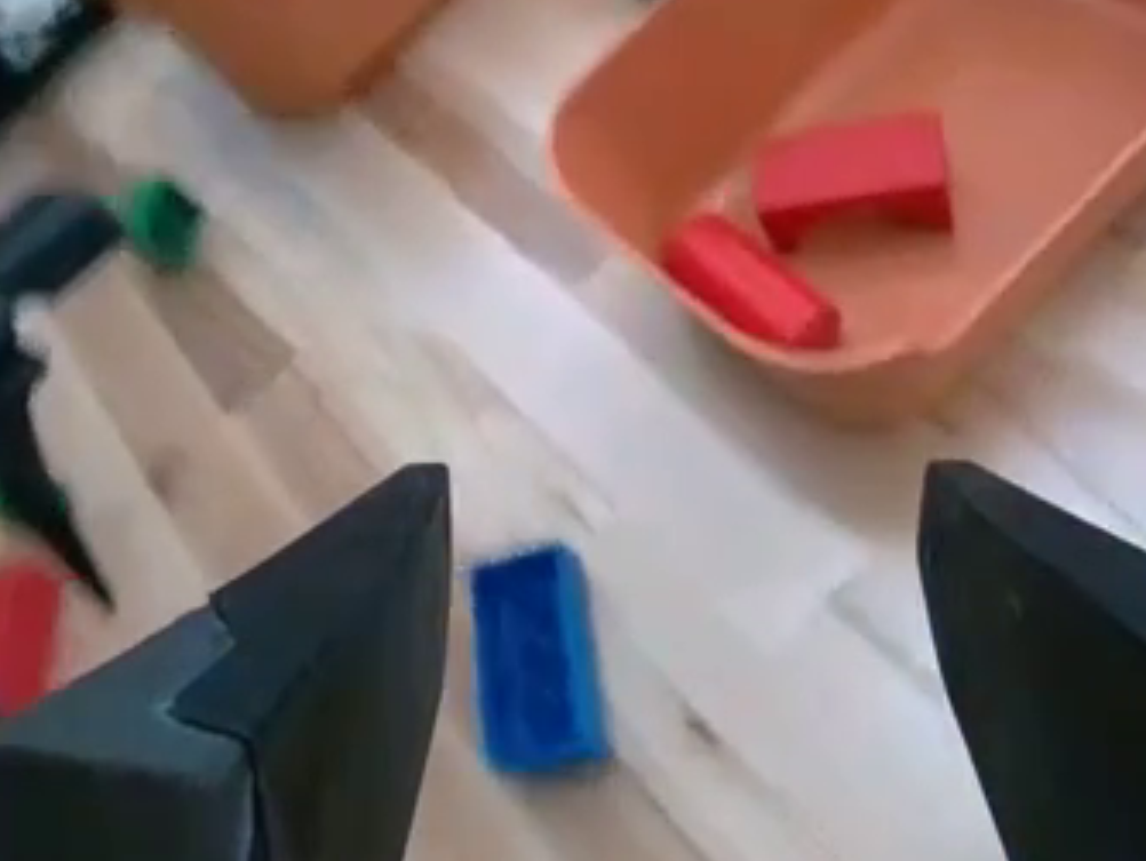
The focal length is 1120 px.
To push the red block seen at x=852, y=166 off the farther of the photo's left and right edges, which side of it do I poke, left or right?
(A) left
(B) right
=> (B)
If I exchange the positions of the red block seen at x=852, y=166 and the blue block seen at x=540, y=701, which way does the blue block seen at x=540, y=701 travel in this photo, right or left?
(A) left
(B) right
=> (B)
